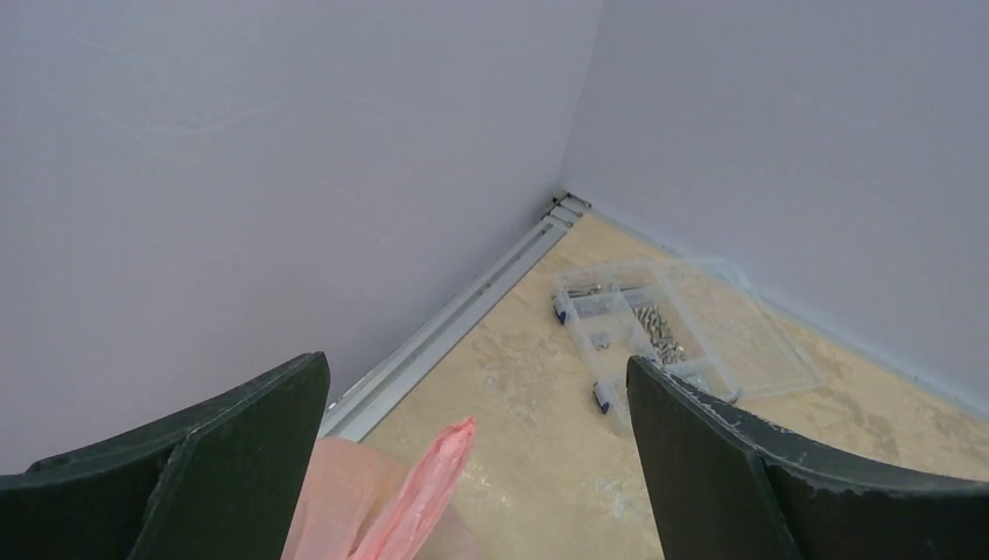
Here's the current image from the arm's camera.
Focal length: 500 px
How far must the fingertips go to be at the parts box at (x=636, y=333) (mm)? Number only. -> 443
